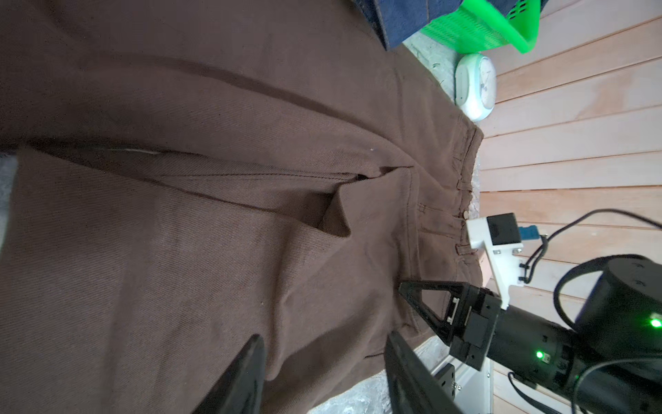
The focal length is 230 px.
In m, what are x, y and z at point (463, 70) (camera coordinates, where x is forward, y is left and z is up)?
(0.392, -0.237, 0.227)

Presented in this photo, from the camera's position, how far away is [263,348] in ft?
0.294

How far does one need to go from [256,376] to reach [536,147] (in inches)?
25.47

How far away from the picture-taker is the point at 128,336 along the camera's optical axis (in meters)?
0.149

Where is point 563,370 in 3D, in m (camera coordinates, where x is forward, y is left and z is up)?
(0.202, -0.210, -0.128)

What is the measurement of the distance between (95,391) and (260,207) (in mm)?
148

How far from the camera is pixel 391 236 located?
0.311 m

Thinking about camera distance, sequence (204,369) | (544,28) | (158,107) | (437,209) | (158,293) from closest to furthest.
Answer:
(158,107) → (158,293) → (204,369) → (437,209) → (544,28)

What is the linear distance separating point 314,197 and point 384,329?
195 millimetres

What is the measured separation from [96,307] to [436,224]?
0.395 meters

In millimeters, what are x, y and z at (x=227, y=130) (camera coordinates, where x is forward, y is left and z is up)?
(155, 64, 52)

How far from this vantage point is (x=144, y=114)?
0.430 feet

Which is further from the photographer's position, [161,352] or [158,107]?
[161,352]

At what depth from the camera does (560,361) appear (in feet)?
0.669

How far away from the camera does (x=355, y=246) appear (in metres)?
0.272

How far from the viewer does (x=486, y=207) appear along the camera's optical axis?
0.570 metres

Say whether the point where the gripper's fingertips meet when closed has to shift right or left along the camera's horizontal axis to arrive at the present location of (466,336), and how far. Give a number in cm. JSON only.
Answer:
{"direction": "right", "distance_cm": 14.0}

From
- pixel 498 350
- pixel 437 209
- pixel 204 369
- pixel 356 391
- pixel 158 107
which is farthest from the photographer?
pixel 437 209

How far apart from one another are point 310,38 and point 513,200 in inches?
21.76

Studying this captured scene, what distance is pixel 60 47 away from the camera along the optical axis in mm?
120

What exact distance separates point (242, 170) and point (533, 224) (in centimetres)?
61.4

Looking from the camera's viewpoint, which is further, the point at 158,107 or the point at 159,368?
the point at 159,368

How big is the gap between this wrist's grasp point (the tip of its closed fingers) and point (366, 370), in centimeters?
24.5

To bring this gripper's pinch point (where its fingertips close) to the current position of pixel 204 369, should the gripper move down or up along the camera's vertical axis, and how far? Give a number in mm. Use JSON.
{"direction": "down", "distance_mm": 63}

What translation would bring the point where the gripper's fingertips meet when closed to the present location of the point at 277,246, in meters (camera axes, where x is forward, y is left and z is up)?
(0.116, 0.041, 0.023)

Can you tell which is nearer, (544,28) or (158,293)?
(158,293)

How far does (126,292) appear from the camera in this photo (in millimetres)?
144
